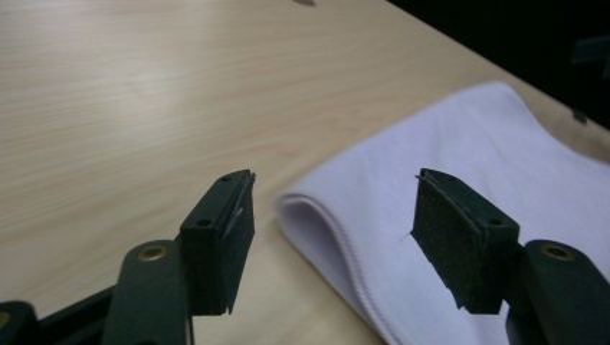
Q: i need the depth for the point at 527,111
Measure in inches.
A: 15.9
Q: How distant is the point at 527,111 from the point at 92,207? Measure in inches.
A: 18.9
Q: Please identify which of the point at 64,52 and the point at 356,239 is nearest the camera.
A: point at 356,239
